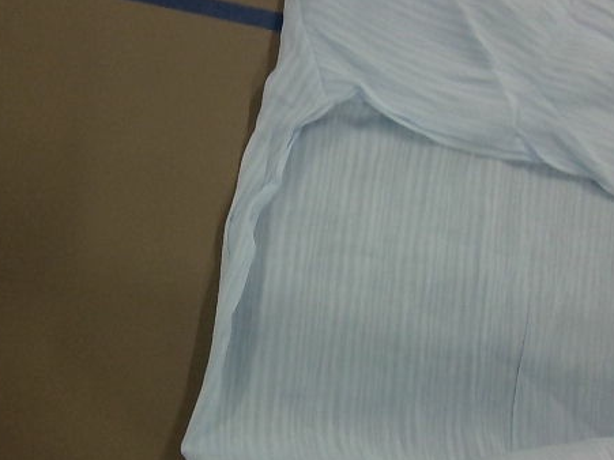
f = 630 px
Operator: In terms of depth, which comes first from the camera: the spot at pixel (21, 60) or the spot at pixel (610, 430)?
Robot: I'd say the spot at pixel (21, 60).
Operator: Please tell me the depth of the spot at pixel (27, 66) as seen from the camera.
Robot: 11.5 inches.
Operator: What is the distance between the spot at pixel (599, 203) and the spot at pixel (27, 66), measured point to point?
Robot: It's about 12.0 inches.
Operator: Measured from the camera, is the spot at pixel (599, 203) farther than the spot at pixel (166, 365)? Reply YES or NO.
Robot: YES
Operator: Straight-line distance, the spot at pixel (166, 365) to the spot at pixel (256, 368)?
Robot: Looks like 1.7 inches.
